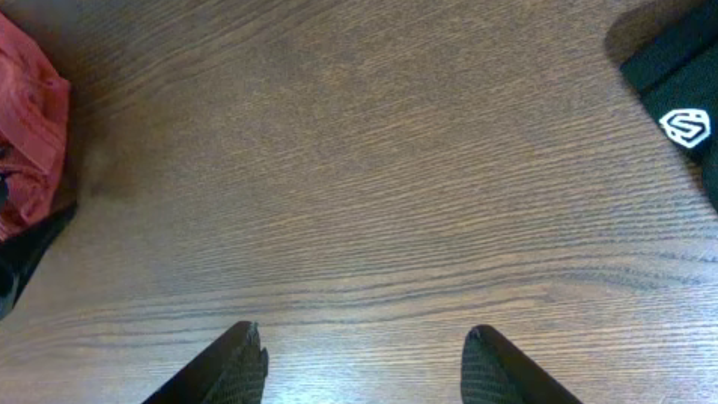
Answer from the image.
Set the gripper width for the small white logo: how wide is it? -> About 1.6 centimetres.
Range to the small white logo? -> Looks like 18.8 centimetres.
